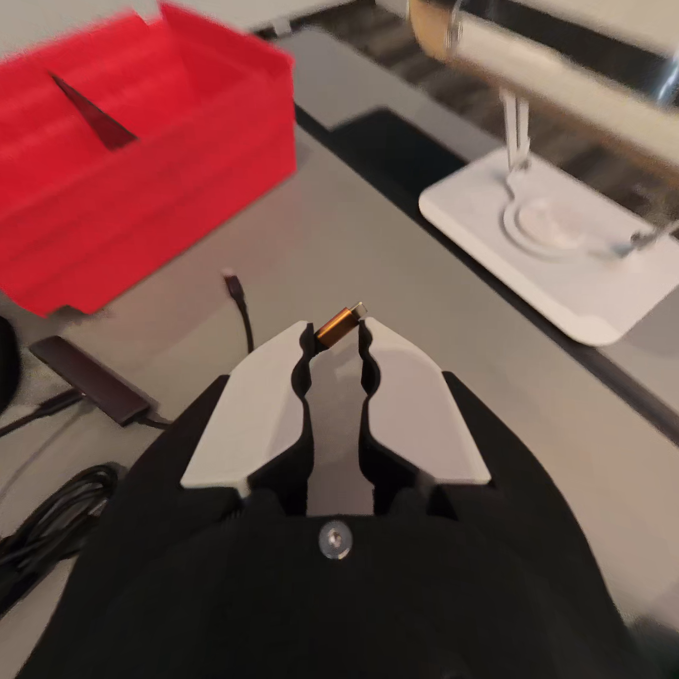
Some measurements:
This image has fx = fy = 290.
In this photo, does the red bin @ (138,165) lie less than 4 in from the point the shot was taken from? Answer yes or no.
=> No.
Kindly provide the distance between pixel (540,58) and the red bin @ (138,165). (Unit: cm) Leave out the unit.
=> 26.4
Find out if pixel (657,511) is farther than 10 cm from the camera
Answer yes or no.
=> Yes.
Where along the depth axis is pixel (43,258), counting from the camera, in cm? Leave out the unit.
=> 20.3
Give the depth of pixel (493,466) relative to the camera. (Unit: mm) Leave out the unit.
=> 66
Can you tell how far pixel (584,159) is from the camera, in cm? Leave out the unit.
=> 145.9
